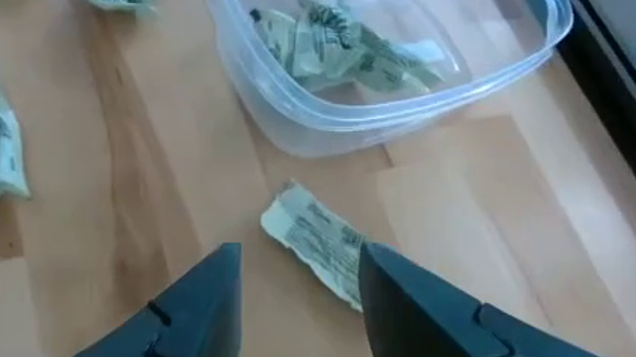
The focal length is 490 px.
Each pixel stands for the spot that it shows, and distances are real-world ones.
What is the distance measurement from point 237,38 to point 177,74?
0.045 m

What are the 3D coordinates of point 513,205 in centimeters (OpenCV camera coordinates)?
(8.4, 1.2, 22.4)

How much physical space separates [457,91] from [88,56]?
14.1cm

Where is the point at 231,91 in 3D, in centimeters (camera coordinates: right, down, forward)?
(-3.6, -3.6, 20.2)

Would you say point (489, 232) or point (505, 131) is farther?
point (505, 131)

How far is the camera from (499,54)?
0.264 m

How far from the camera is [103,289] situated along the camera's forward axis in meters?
0.153

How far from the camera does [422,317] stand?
7.4cm

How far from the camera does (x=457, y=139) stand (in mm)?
230

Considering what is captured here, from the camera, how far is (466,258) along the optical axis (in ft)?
0.672

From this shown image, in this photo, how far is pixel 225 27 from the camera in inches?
6.57

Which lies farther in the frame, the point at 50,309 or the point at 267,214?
the point at 267,214

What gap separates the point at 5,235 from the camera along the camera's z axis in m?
0.150

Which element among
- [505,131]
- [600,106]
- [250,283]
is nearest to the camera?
[250,283]

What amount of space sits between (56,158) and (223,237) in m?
0.066

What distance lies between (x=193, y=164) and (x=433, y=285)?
12.2 cm

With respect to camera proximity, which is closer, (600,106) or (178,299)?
(178,299)

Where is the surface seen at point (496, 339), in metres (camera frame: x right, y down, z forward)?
(0.023, 0.021, 0.065)

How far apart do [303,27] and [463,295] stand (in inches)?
6.06

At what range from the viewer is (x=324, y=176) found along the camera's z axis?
199 millimetres

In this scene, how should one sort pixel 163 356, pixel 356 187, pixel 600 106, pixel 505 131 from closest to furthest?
pixel 163 356, pixel 356 187, pixel 505 131, pixel 600 106

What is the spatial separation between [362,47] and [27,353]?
0.167 metres

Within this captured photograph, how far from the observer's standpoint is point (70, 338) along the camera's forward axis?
14.4 cm
